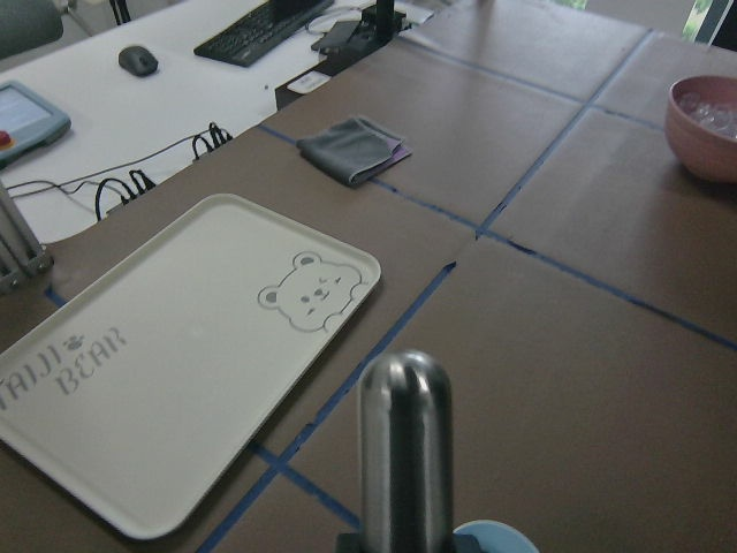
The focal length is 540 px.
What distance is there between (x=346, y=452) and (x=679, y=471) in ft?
0.998

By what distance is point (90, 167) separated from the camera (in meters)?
0.912

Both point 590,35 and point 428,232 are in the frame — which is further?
point 590,35

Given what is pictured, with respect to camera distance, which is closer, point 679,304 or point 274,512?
point 274,512

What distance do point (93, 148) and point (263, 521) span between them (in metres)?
0.776

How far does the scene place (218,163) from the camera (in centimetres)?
77.5

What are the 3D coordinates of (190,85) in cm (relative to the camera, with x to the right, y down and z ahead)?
(-37.0, -40.2, 111.0)

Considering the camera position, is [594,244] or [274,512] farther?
[594,244]

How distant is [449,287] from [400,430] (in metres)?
0.516

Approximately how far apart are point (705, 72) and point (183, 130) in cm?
98.4

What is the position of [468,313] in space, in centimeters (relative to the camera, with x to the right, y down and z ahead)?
(11.1, 3.8, 60.2)

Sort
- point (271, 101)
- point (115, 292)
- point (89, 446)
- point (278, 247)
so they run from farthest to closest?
point (271, 101) → point (278, 247) → point (115, 292) → point (89, 446)

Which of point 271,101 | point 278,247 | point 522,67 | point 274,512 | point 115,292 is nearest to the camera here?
point 274,512

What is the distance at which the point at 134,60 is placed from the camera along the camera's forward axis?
1.132 meters

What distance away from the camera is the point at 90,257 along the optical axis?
643 mm

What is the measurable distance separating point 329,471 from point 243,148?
1.681 feet

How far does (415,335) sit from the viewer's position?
579 mm

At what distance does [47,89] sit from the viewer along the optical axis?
108.6 cm

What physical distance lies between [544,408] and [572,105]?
593mm

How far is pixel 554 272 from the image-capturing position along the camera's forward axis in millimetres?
647

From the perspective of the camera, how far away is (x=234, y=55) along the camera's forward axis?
118.1cm

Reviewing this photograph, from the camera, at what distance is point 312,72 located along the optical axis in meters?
1.050

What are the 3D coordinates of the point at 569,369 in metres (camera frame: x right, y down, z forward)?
(0.208, 0.093, 0.556)
